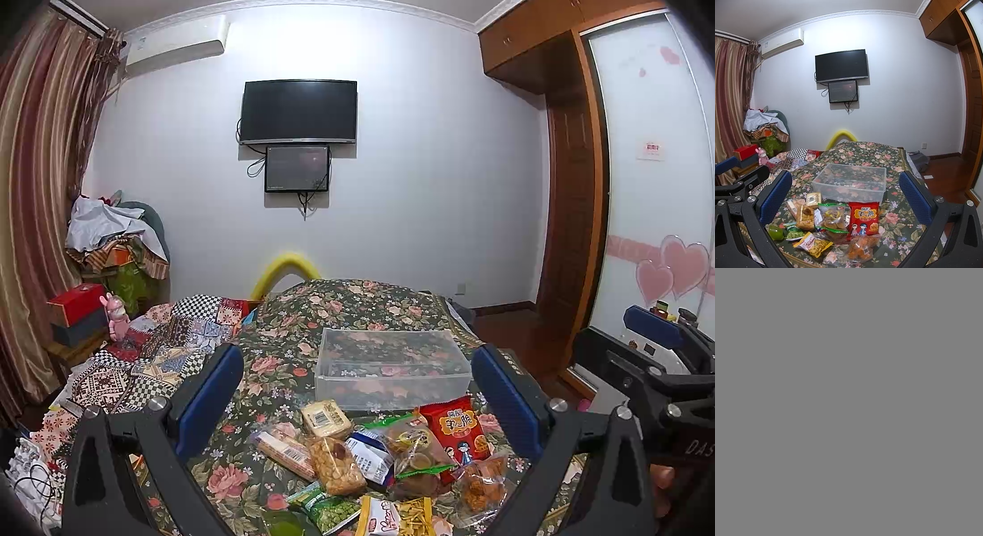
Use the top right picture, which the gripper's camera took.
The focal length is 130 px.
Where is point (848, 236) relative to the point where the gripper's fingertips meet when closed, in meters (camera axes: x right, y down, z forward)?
(0.005, 0.220, 0.117)

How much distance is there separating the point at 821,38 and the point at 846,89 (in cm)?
93.2

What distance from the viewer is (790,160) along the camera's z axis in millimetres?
1164

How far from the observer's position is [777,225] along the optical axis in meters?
0.268

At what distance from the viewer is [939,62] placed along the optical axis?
137.1 cm

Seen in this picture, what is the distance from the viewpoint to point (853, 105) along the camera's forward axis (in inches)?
66.69

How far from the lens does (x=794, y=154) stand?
3.962 ft

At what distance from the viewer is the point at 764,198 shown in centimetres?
6.3

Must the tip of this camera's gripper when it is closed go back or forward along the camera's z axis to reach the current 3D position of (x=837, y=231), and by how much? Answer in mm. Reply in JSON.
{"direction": "forward", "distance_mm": 105}

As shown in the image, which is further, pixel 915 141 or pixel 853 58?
pixel 915 141

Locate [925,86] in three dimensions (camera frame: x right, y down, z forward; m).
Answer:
(1.108, -0.689, 1.507)

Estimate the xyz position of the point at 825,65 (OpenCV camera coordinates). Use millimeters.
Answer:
(-314, -932, 1537)

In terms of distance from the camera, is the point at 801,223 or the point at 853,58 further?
the point at 853,58

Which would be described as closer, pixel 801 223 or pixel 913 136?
pixel 801 223

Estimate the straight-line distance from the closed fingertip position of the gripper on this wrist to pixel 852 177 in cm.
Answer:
42.4

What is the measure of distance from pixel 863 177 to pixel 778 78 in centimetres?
201.6

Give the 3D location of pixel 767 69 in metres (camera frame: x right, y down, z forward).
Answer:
(-1.391, -1.134, 1.668)

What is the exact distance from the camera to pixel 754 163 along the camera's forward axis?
101.3cm

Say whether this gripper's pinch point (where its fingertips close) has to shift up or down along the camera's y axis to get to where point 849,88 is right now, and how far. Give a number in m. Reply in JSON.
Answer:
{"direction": "up", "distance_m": 0.627}

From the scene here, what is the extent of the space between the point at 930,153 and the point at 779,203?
7.135ft

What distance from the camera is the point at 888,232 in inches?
10.04

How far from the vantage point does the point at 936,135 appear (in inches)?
65.22

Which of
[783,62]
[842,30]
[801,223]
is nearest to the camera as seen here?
[801,223]

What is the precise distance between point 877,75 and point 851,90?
16.68 inches

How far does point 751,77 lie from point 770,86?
449mm

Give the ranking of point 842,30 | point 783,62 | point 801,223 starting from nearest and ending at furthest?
point 801,223, point 842,30, point 783,62

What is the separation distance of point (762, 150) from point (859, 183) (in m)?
1.033
